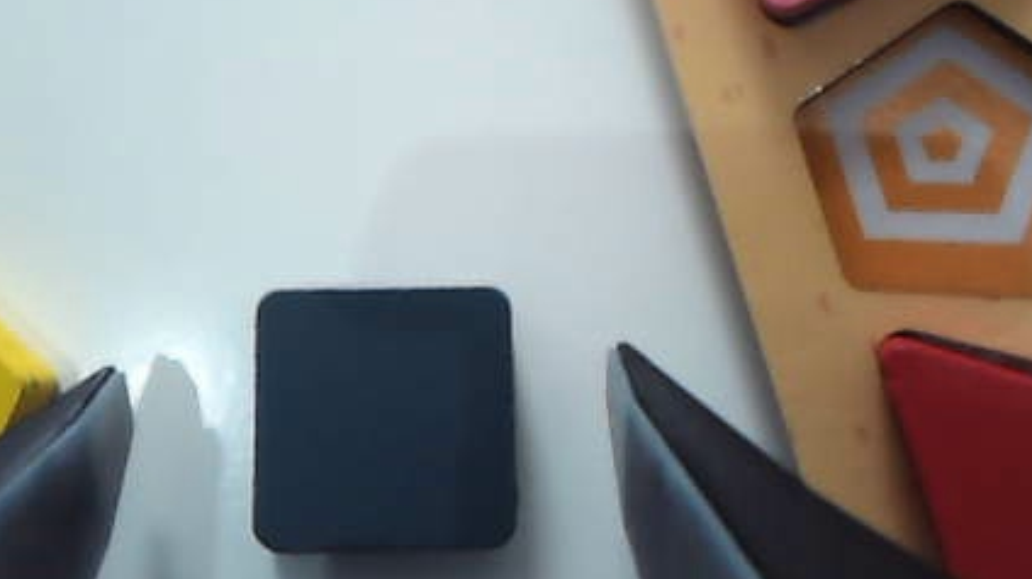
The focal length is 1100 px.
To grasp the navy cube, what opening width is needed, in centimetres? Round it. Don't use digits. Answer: three centimetres
